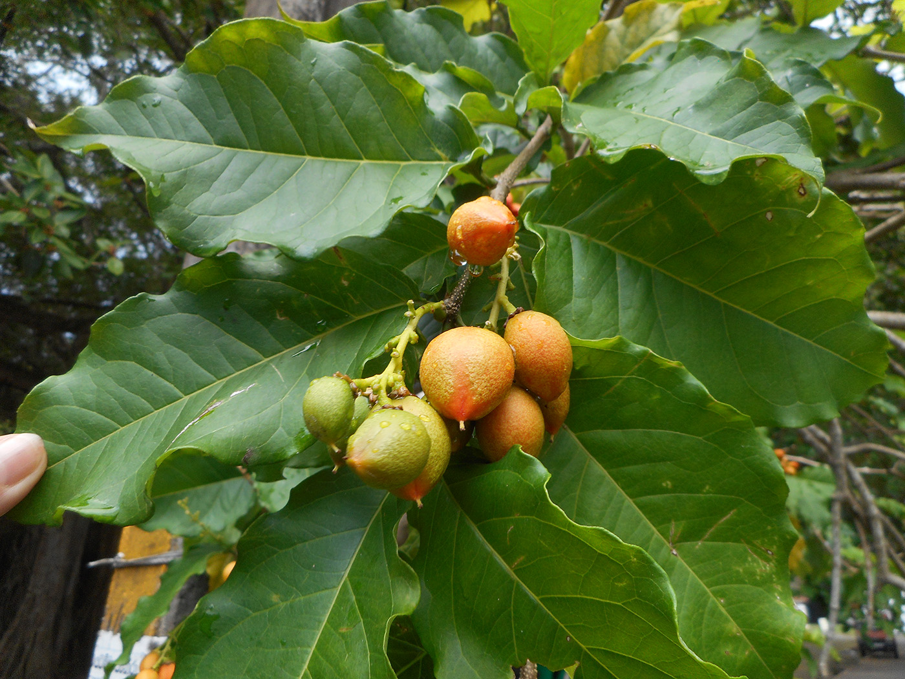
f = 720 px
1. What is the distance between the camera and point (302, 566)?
It's about 18.8 cm away.
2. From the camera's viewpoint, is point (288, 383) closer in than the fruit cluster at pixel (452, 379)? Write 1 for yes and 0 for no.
0
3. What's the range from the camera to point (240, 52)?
Its depth is about 20.2 cm.
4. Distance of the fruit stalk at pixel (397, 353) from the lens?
The depth is 17.8 cm.
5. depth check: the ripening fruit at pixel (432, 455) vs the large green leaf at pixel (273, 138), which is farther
The large green leaf lies farther out.
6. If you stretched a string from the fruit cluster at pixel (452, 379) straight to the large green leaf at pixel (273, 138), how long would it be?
Estimated: 9.6 cm.
